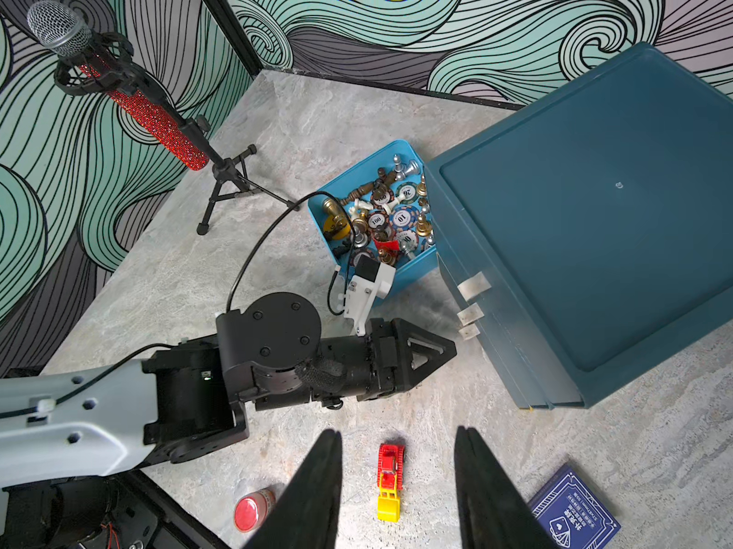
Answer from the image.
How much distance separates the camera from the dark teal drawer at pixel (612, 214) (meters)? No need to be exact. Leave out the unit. 0.19
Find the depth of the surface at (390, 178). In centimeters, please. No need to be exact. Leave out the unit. 50
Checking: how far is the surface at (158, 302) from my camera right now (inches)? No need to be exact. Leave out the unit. 22
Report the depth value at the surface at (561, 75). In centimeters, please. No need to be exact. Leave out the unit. 47
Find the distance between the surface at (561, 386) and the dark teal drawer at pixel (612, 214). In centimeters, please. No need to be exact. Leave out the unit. 11
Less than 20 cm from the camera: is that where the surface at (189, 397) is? nope
